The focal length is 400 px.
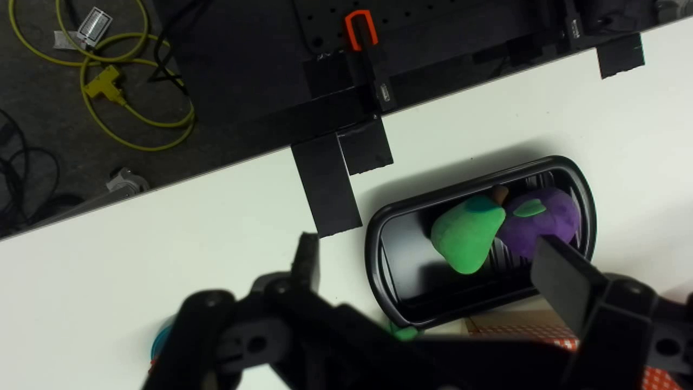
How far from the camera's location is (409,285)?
472mm

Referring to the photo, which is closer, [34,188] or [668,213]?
[668,213]

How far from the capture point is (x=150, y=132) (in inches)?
48.35

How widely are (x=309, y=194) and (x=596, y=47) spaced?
349 mm

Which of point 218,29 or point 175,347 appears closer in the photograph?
point 175,347

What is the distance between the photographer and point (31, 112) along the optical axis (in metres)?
1.194

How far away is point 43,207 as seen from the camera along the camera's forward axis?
49.52 inches

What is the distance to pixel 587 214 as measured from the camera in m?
0.437

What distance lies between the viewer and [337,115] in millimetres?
497

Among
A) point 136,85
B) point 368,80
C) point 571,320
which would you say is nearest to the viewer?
point 571,320

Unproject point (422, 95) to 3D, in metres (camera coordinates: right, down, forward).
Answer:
(0.094, -0.125, 0.494)

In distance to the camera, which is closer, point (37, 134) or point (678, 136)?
point (678, 136)

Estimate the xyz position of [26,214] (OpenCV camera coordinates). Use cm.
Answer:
(-101.6, 6.0, 126.0)

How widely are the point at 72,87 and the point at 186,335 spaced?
4.545 feet

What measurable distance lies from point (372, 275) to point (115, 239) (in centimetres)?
28.2

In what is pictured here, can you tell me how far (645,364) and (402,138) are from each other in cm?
36.6

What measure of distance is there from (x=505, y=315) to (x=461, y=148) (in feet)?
0.675

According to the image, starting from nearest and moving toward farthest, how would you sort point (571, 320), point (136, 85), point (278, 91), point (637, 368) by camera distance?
1. point (637, 368)
2. point (571, 320)
3. point (278, 91)
4. point (136, 85)

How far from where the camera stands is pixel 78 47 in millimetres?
1135

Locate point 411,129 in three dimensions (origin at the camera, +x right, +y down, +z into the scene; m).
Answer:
(0.069, -0.073, 0.432)

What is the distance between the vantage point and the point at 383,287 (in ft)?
1.433

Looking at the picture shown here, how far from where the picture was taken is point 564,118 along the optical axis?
44.4 centimetres

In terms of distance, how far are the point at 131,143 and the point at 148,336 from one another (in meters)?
0.940
